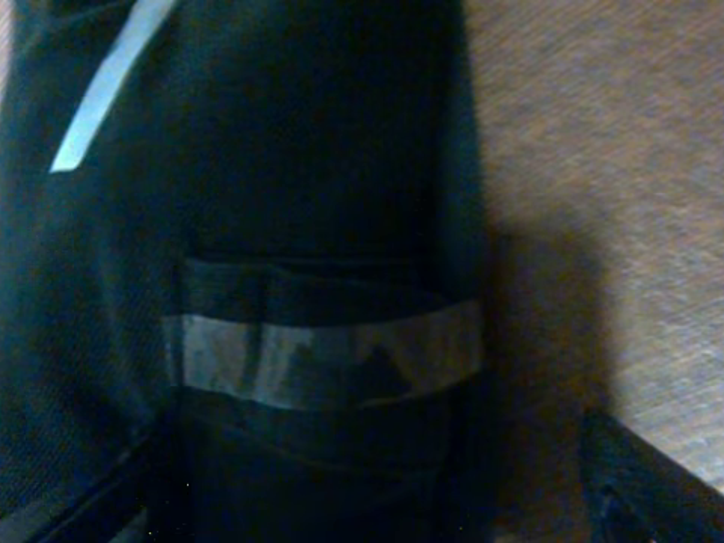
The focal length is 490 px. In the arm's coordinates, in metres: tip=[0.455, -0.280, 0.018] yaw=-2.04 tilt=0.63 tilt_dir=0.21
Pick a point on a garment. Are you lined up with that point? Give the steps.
Garment: at (228, 315)
Spot straight below the gripper: (358, 449)
Gap right in the picture: about -0.011 m
Gap up in the picture: about 0.027 m
Picture right, in the arm's axes = (cos(yaw), sin(yaw)) = (cos(-2.04), sin(-2.04)) = (-0.452, -0.892)
Picture up, in the arm's axes = (-sin(yaw), cos(yaw)) = (0.892, -0.452)
Move = gap right * picture right + gap up * picture up = -0.011 * (-0.452, -0.892) + 0.027 * (0.892, -0.452) = (0.029, -0.002) m
Target = tip + move = (0.455, -0.280) + (0.029, -0.002) = (0.484, -0.282) m
Length of the move = sqrt(0.029^2 + (-0.002)^2) = 0.029 m
Lined up (within 0.02 m)? 0.029 >= 0.02, so no
